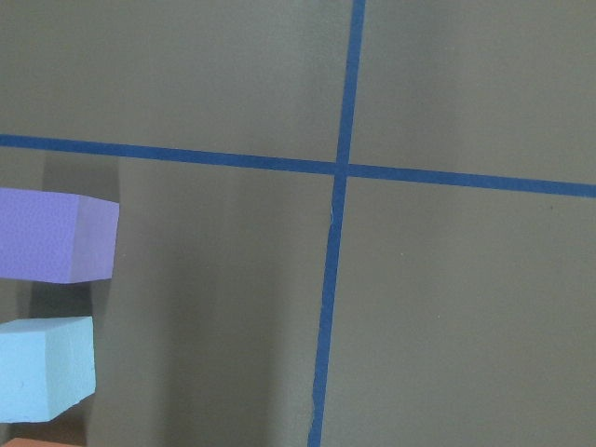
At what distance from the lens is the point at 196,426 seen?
0.34 metres

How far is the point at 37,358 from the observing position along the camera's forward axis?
281 millimetres

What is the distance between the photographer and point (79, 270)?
0.30 m

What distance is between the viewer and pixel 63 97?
35.2 cm

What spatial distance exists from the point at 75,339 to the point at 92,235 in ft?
0.26

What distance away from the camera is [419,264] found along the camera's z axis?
336 mm

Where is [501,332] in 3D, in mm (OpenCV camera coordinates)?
(157, 86, 331)

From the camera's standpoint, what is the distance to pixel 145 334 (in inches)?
13.46

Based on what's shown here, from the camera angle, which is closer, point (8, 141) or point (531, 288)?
point (531, 288)

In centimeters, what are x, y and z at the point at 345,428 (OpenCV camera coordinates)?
(3.7, 16.0, 33.3)

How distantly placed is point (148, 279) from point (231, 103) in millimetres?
156

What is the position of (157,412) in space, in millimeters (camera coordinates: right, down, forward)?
(-111, 150, 339)

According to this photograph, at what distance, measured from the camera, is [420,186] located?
33.8cm

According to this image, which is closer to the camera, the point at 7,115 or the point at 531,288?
the point at 531,288

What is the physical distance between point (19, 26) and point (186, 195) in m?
0.20

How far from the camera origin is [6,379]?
0.913 feet

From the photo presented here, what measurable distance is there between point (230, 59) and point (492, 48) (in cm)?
20.9

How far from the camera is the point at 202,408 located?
33.8 cm

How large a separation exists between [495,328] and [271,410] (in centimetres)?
18.5

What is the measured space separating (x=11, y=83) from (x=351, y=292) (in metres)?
0.33
